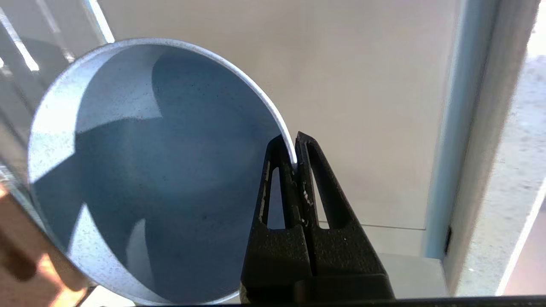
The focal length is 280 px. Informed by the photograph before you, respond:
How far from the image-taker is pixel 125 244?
15.7cm

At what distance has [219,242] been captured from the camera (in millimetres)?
168

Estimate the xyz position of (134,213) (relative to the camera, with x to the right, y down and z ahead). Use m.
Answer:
(-0.084, 0.034, 0.167)

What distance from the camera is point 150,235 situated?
166 mm

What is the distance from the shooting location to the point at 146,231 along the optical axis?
0.17 m

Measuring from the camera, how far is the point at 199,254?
0.17m

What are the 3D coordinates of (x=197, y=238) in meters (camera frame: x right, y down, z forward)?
(-0.047, 0.050, 0.170)

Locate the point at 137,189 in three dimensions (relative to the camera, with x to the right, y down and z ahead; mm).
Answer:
(-84, 20, 171)

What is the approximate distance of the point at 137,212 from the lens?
0.552 feet

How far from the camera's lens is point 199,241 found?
6.68 inches

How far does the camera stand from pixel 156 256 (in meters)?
0.16

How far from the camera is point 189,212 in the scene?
6.94 inches
